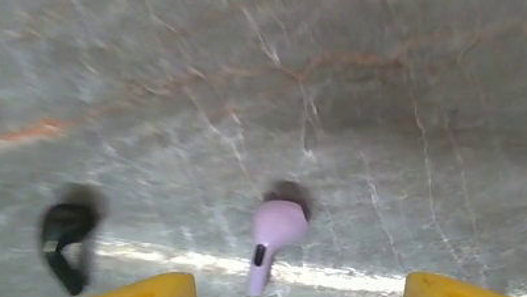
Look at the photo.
> Measure the sideways offset of the loose lilac earbud seen at (274, 231) from the jaws.
0.7 centimetres left
